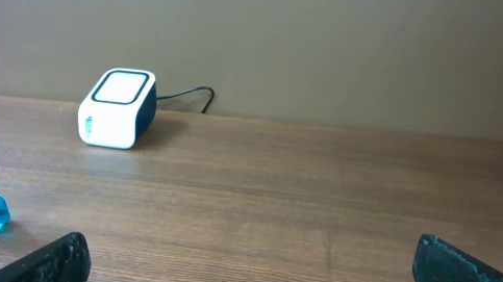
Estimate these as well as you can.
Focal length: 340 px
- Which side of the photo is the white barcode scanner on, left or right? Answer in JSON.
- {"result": "left"}
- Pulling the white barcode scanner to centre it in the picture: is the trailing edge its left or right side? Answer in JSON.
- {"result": "left"}
